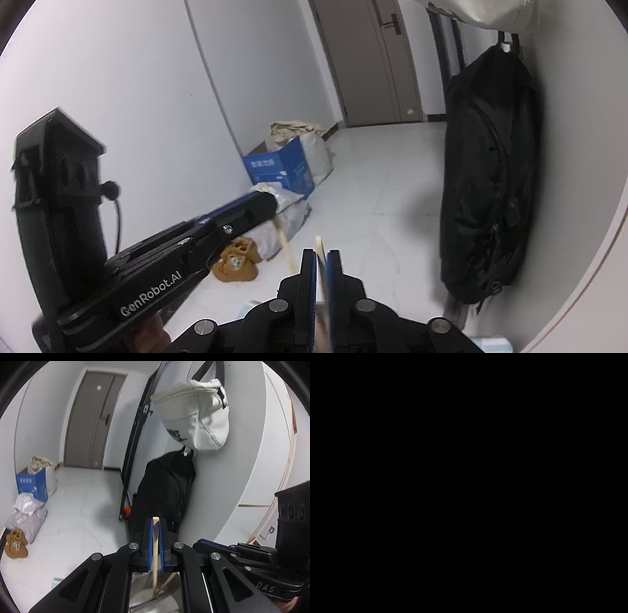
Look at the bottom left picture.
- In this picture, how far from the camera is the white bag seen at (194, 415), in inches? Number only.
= 9.3
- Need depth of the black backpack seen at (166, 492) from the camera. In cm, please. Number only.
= 37.3
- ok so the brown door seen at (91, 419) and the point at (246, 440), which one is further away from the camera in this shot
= brown door seen at (91, 419)
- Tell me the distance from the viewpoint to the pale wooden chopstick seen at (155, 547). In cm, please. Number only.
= 11.4
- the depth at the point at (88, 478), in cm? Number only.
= 170.5
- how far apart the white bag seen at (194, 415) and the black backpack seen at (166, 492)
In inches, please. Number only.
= 9.5
